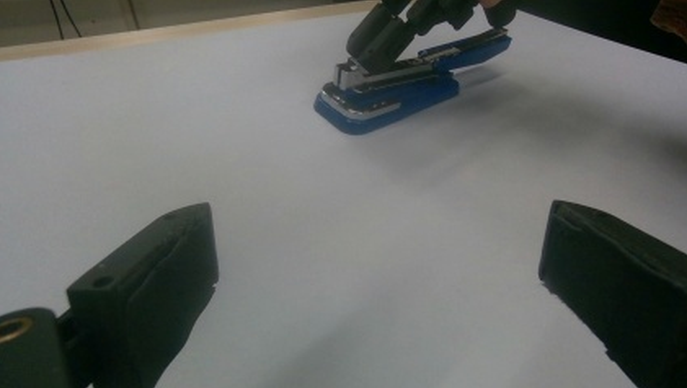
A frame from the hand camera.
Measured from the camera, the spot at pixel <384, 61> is 0.255 m away.
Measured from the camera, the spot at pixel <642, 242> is 0.070 m away.
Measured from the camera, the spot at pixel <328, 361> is 0.145 m away.
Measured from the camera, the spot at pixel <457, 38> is 0.439 m away.
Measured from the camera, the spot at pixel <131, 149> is 0.231 m away.
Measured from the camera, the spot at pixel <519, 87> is 0.352 m away.
